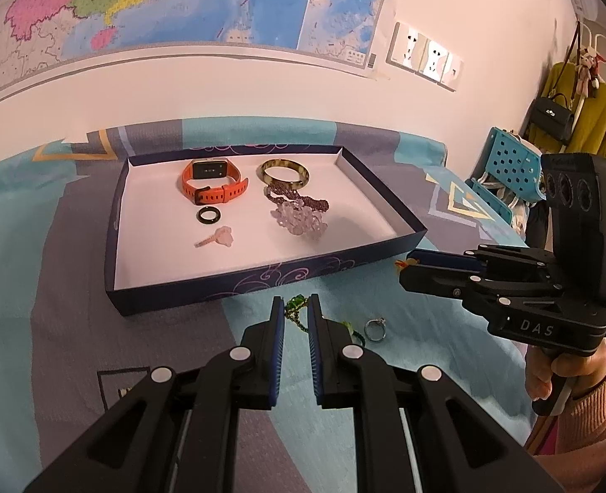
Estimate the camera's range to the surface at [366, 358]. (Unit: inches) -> about 3.0 inches
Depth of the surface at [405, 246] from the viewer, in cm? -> about 25.8 centimeters
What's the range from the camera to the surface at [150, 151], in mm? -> about 291 millimeters
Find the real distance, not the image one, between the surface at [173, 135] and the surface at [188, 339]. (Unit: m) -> about 0.273 meters
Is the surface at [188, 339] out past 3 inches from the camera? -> yep
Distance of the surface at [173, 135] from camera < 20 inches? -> yep
